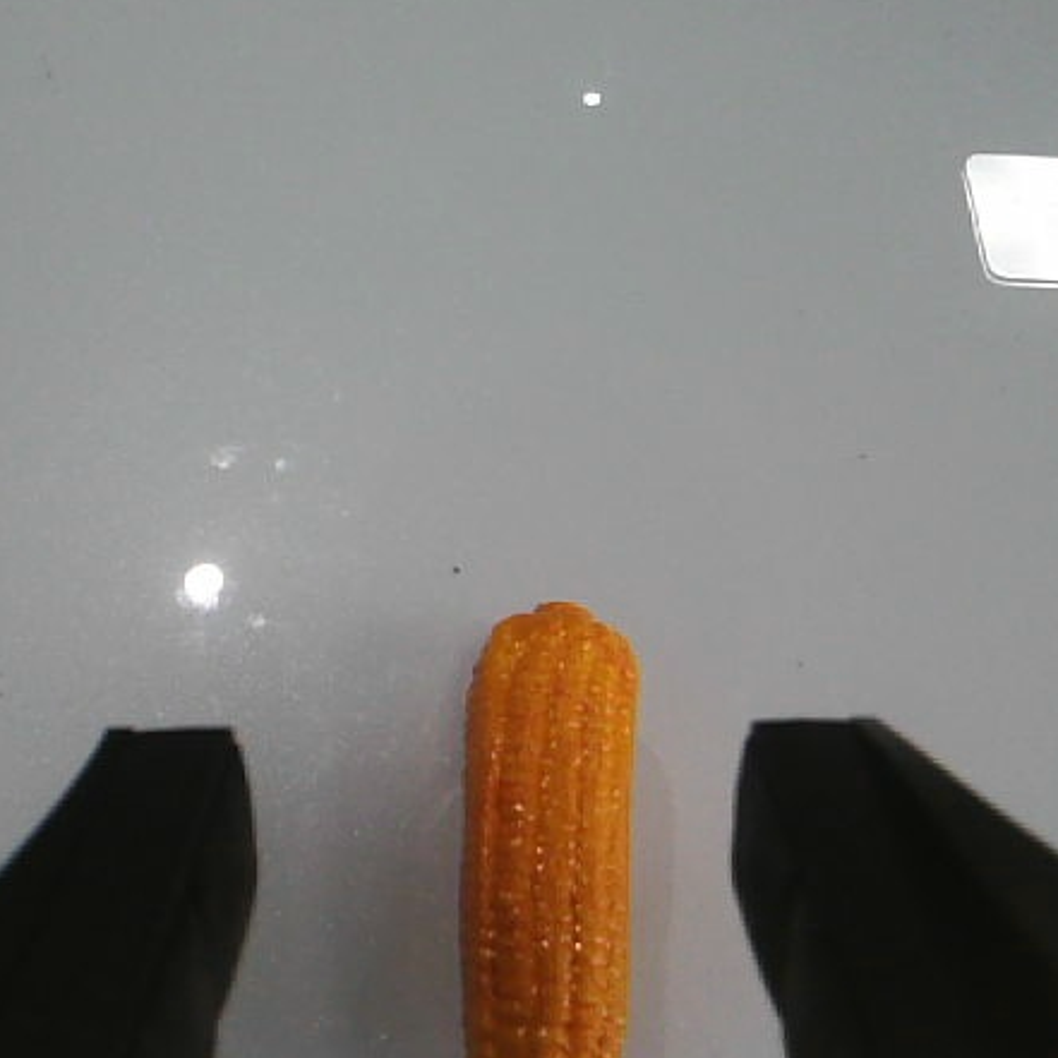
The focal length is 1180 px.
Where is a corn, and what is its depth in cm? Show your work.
Location: (552, 848)
Edge pixels: (464, 847), (632, 852)
Size in the image = sqrt((632 - 464)^2 + (852 - 847)^2) = 168 px
Physical size ≈ 4.1 cm
Depth = focal length * physical size / size in the image = 1180 * 4.1 / 168 = 28.8 cm
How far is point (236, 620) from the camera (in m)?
0.364
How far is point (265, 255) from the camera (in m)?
0.454
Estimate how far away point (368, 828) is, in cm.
32.8
